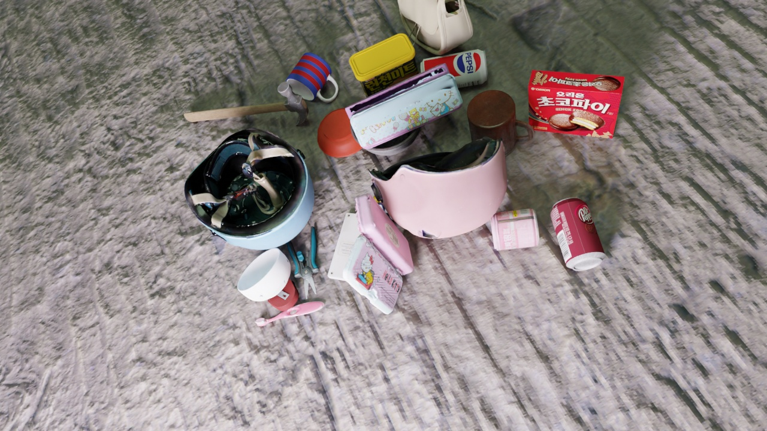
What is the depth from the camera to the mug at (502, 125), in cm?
103.3
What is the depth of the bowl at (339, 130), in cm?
116.7
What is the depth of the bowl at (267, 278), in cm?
102.9
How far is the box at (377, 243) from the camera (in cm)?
92.0
